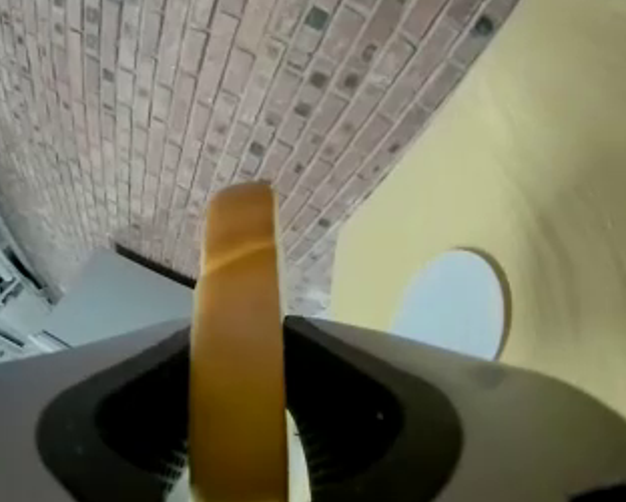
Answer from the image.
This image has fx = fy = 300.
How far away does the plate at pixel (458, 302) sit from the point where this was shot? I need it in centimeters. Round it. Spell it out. Thirty-one centimetres
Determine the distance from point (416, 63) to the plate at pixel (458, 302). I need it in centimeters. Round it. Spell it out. Fifty-one centimetres
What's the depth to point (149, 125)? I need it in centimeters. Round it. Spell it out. Seventy-seven centimetres
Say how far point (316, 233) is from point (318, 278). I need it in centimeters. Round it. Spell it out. Thirty-one centimetres
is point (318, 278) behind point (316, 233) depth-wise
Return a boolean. True
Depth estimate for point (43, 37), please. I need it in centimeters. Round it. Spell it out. Fifty-two centimetres
